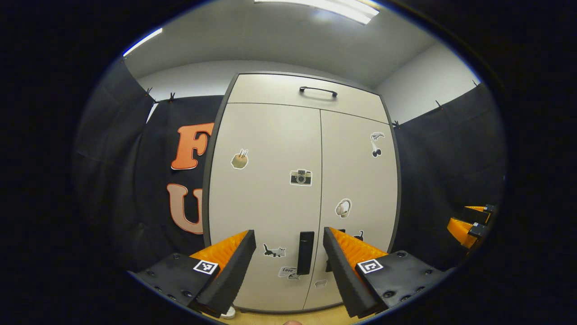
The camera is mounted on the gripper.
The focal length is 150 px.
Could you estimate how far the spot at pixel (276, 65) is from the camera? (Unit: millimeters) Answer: 1488mm
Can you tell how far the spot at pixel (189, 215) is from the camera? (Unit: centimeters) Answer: 60.2cm
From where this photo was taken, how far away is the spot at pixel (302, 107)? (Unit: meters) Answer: 0.363m
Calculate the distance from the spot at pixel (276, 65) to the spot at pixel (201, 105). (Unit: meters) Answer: 1.356m
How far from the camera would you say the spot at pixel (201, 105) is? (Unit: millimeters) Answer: 733mm
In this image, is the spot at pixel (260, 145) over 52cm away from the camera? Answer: no
